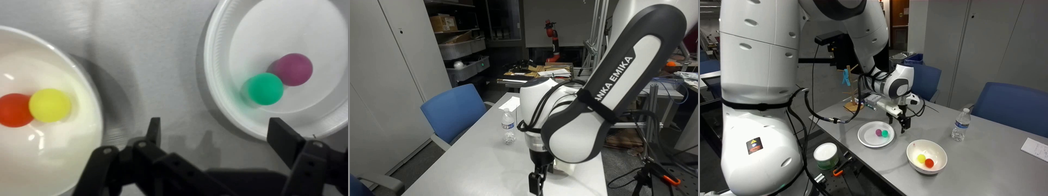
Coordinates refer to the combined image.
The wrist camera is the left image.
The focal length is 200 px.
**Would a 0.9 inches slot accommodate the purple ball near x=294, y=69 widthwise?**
nope

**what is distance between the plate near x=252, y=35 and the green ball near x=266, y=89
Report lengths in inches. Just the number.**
3

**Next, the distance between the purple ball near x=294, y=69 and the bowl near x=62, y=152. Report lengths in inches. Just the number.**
12

